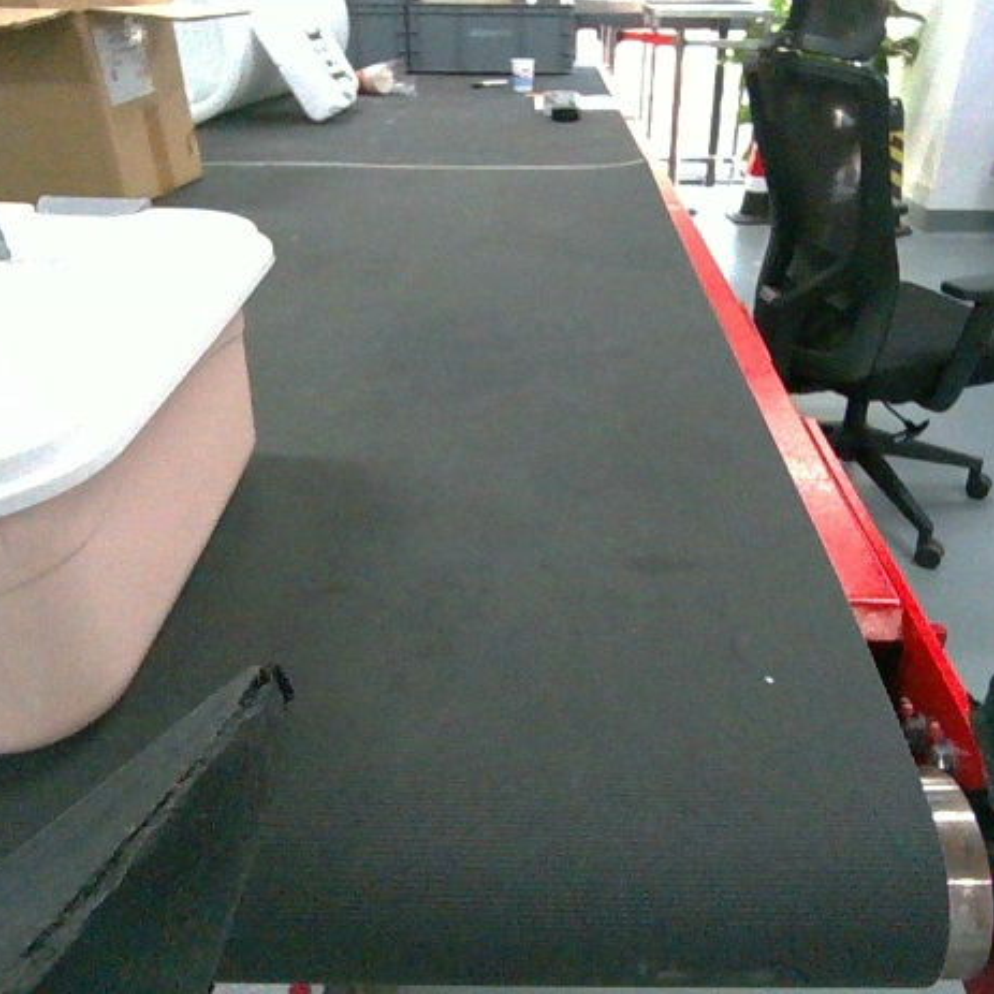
Prompt: whats the distance to the box at pixel x=41, y=567 from the gripper fingers
Response: 0.291 metres.

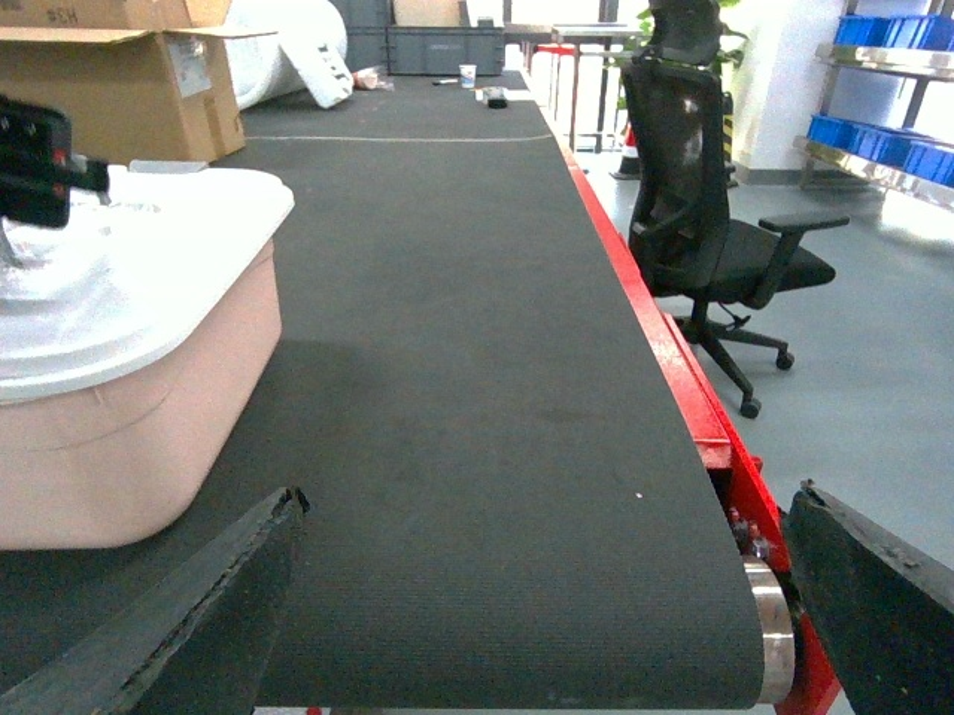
Prompt: whats the distance to the box at pixel x=136, y=432 from the gripper fingers
Response: 0.298 metres.

